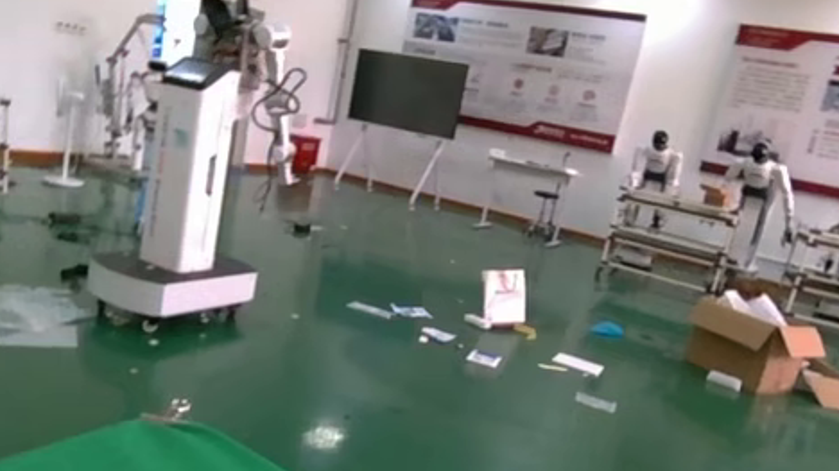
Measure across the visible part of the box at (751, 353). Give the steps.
Physical size ≈ 37.6 cm
Edge pixels: (743, 383), (762, 320)
Apparent size = √((762 − 743)² + (383 − 320)²) = 66 px
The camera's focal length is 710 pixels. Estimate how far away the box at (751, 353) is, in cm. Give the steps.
Depth = focal length × physical size ÷ apparent size = 710 × 37.6 ÷ 66 = 404.5 cm
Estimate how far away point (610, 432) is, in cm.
305.8
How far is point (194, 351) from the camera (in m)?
3.008
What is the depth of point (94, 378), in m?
2.569
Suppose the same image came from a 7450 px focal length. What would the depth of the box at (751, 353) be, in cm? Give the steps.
Depth = focal length × physical size ÷ apparent size = 7450 × 37.6 ÷ 66 = 4244.2 cm
